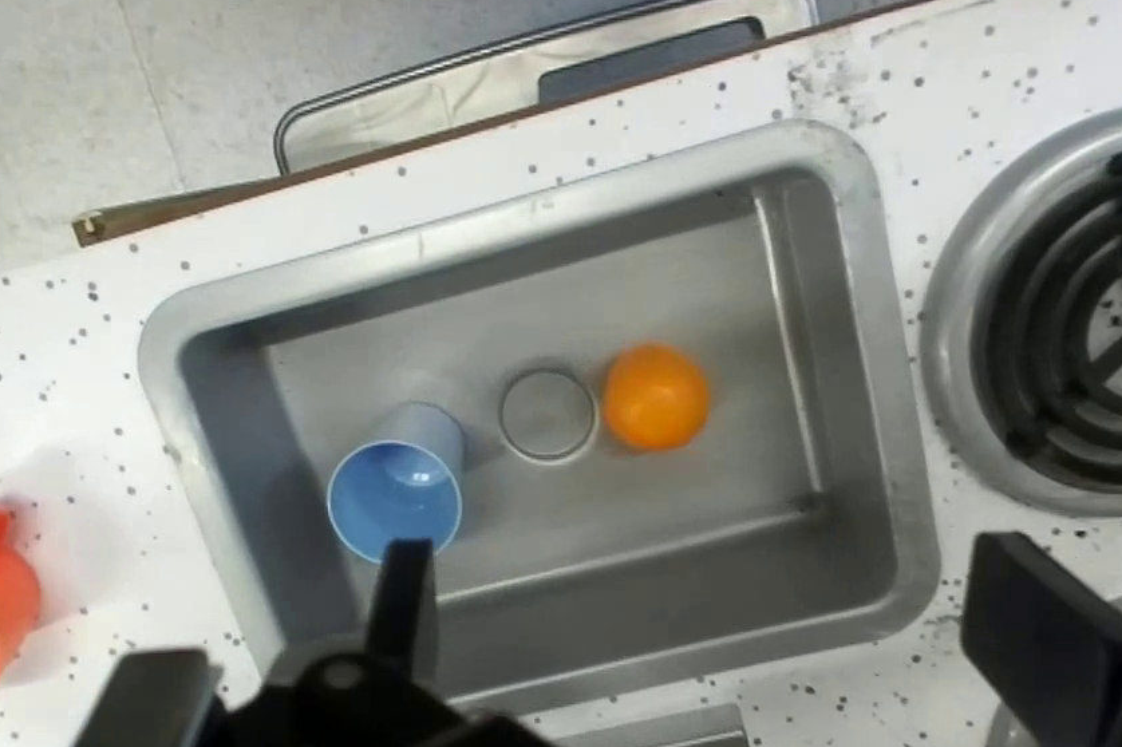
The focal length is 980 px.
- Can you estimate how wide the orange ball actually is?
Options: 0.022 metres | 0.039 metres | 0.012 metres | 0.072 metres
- 0.039 metres
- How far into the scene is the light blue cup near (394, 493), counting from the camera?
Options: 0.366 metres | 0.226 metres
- 0.366 metres
